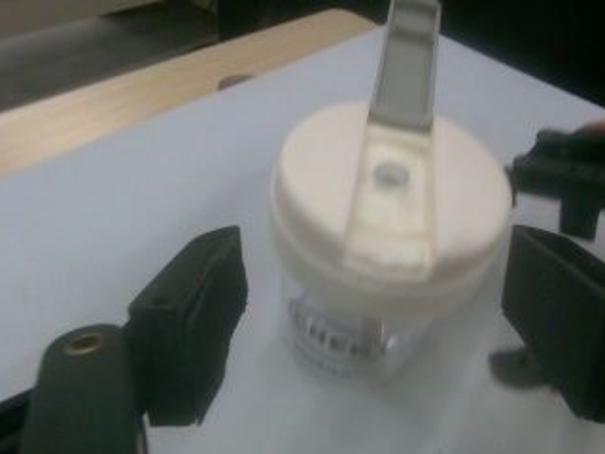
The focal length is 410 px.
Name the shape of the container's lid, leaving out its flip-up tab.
Round
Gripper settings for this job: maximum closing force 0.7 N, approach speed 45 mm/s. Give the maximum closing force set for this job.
0.7 N
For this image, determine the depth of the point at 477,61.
45.4 centimetres.
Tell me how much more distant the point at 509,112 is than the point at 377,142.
24.7 centimetres.
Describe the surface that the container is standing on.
A plain white or pale grey surface
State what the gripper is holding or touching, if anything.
Nothing; its jaws are open around the container
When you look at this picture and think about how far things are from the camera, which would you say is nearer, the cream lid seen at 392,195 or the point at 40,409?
The point at 40,409.
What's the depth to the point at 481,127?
36.3 centimetres.
